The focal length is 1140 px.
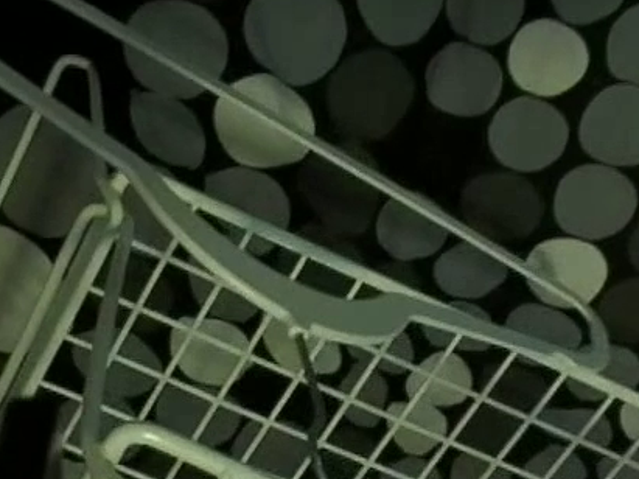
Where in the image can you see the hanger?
(347, 311)

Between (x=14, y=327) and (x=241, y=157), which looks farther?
(x=14, y=327)

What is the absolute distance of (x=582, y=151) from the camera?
2.138 feet

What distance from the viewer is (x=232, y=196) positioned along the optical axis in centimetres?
63.4

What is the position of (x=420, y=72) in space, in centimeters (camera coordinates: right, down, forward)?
(5.1, -8.8, 62.8)

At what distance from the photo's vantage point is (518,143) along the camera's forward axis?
646mm

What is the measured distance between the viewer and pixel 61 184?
0.630 meters

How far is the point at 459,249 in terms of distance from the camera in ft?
2.187

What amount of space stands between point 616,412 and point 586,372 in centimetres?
7.6

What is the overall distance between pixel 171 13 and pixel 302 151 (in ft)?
0.336

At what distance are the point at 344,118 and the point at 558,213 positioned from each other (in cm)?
13.6

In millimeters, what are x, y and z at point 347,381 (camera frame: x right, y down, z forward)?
(16, 86, 689)

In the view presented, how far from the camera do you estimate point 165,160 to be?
0.625 m

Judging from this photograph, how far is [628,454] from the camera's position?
68.6cm

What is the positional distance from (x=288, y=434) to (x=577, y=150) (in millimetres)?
223

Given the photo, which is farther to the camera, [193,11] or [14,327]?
[14,327]

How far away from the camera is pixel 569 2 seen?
2.029 feet

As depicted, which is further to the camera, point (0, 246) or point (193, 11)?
point (0, 246)
